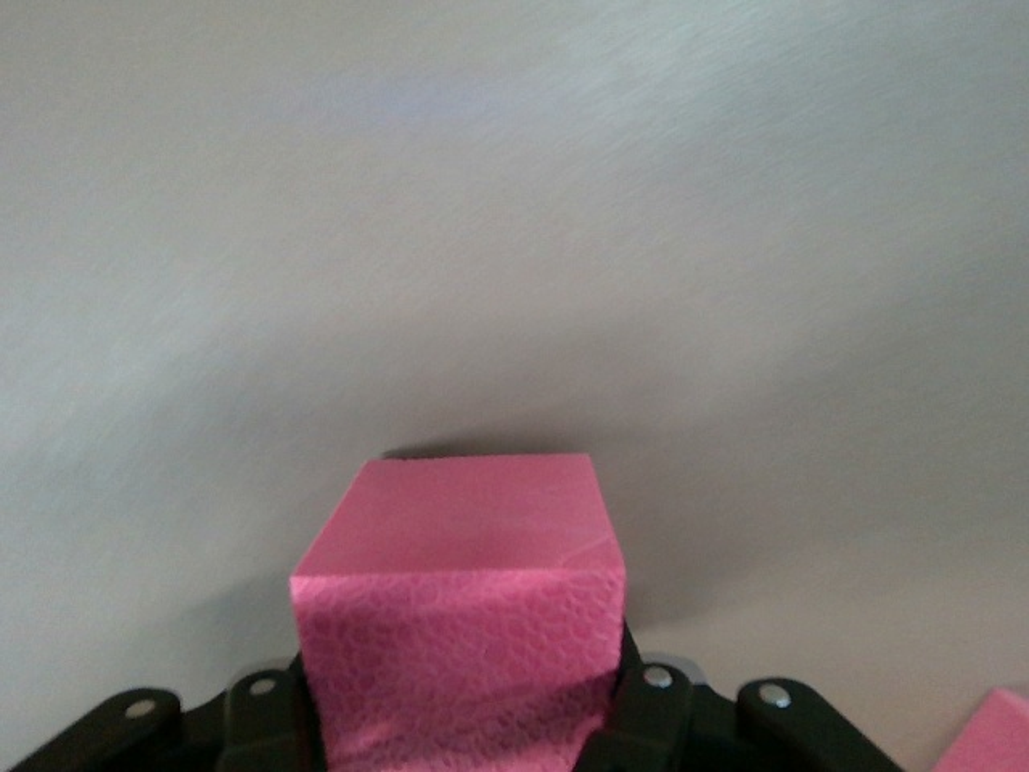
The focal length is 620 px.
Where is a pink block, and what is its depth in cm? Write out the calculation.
Pixel: (459, 587)
Edges: (295, 613), (623, 613)
Apparent size = 623 - 295 = 328 px
Actual size ≈ 5.7 cm
Depth = focal length * actual size / apparent size = 620 * 5.7 / 328 = 10.8 cm
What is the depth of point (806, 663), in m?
0.180
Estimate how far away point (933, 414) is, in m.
0.162
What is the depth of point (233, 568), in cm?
17.5
